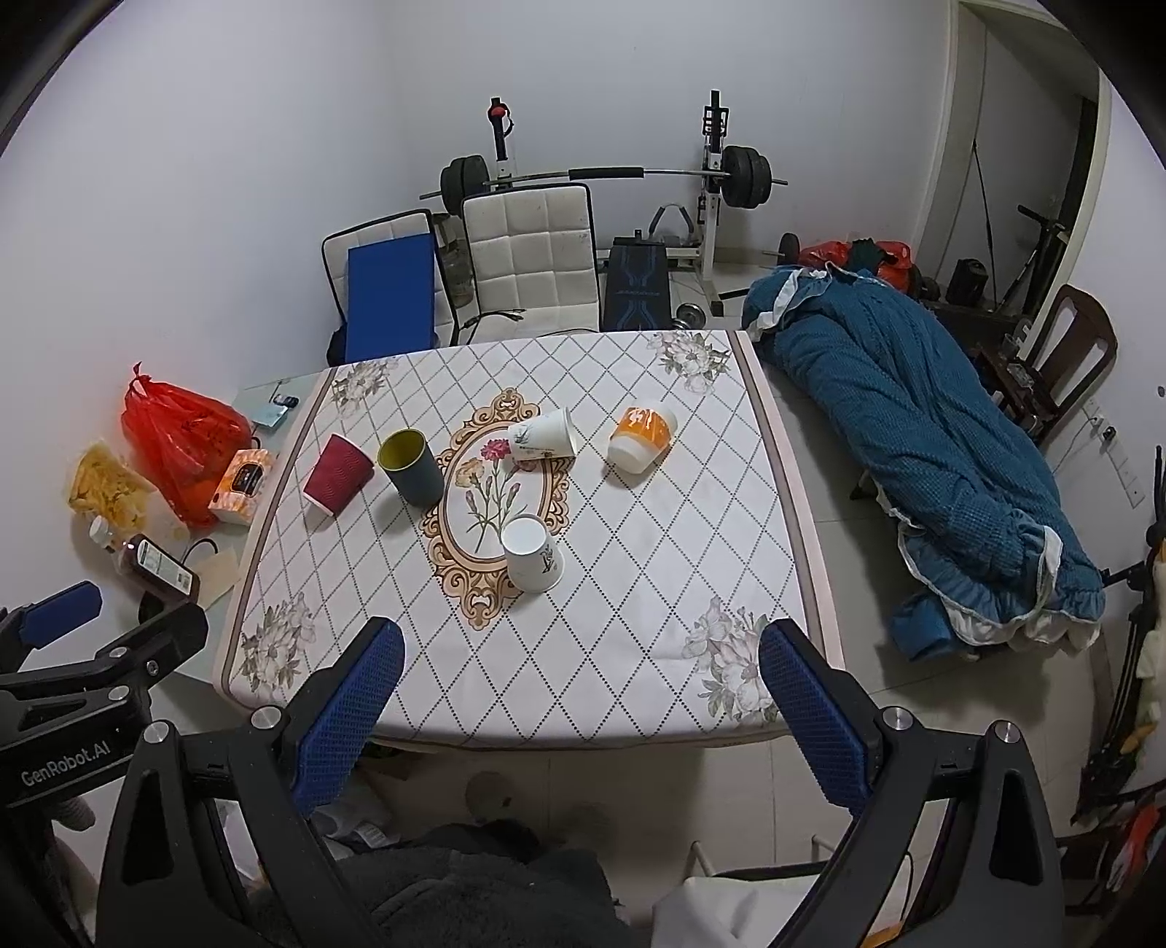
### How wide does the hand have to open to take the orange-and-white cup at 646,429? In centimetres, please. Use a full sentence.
For the orange-and-white cup at 646,429, the width is 7.3 centimetres.

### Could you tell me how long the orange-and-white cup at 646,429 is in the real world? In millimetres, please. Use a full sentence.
The actual length of the orange-and-white cup at 646,429 is close to 108 millimetres.

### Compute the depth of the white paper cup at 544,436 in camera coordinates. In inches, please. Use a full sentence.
Looking through the camera, the white paper cup at 544,436 is about 24.6 inches away.

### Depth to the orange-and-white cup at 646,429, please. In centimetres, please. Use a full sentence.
Seen from the camera, the orange-and-white cup at 646,429 lies at a depth of 60.1 centimetres.

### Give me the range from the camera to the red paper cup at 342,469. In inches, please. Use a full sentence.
Along the camera's viewing axis, the red paper cup at 342,469 is 24.5 inches out.

